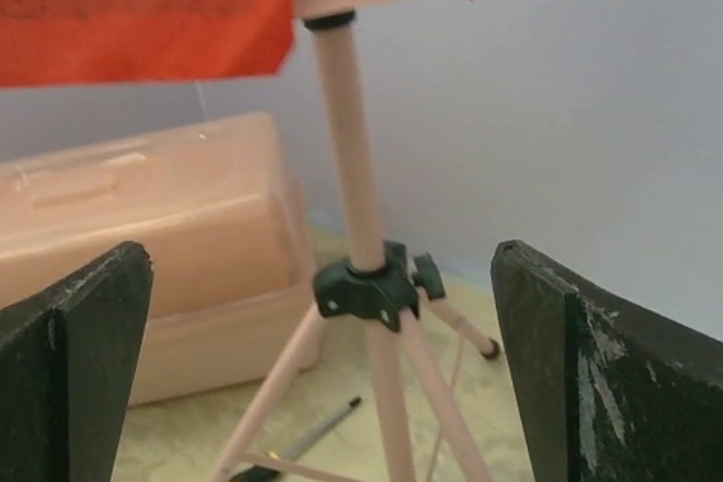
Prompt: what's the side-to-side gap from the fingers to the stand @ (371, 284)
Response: Best guess: 25 millimeters to the right.

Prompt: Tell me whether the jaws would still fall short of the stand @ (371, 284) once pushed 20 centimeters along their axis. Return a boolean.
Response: False

